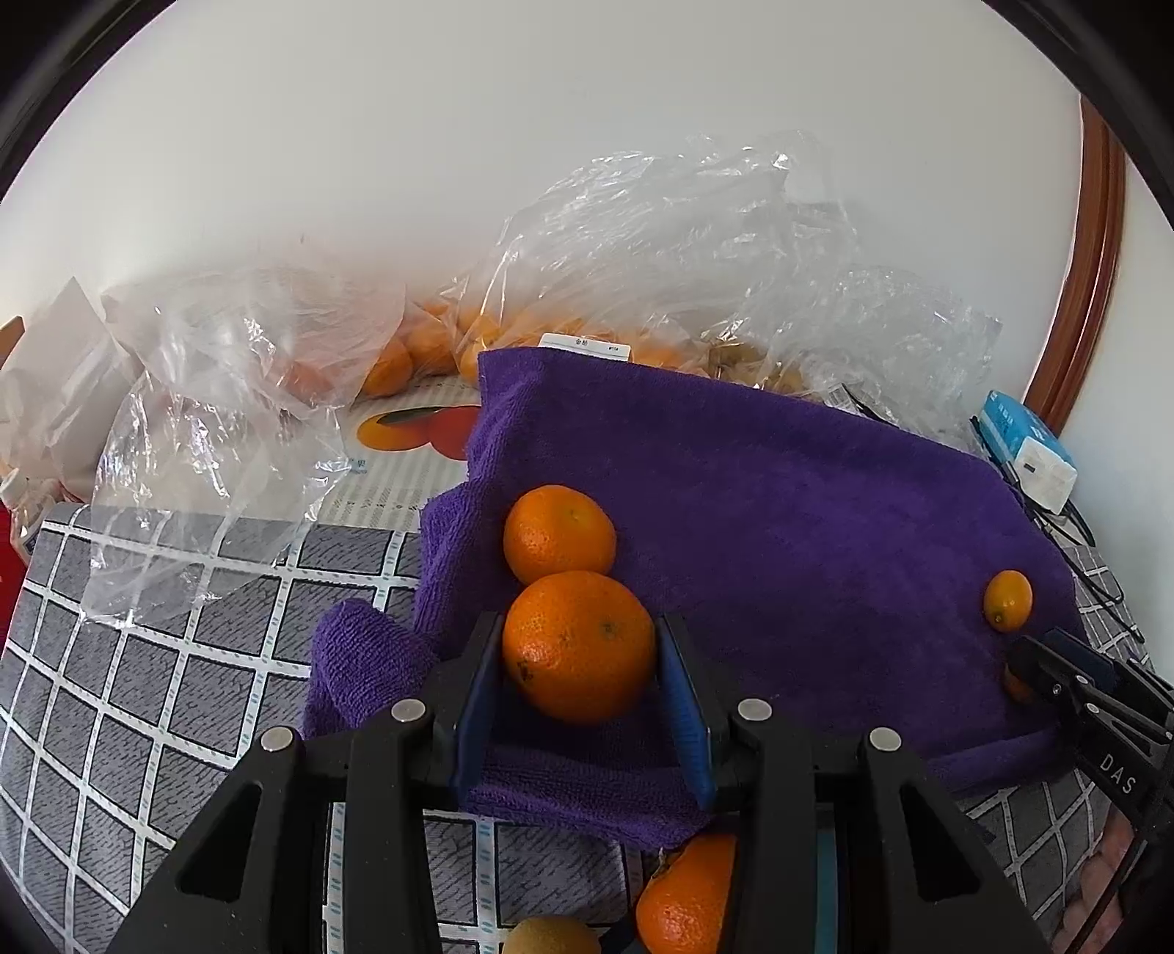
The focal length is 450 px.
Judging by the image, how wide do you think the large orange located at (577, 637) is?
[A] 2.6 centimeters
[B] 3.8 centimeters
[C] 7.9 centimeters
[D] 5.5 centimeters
[B]
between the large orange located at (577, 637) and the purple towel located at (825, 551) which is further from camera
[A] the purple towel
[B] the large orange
[A]
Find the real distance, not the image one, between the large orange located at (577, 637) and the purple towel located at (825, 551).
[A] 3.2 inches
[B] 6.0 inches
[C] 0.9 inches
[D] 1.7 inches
[B]
